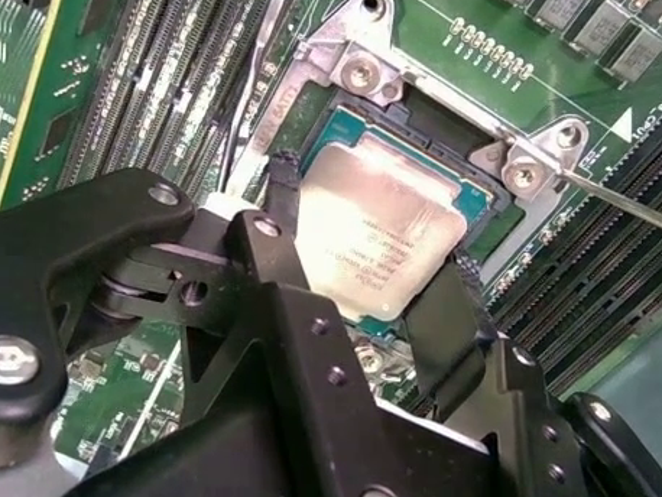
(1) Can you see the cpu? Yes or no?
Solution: Yes
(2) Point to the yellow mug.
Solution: This image doesn't seem to have a yellow mug in it.
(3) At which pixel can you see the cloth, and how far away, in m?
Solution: I don't see the cloth anywhere in the frame.
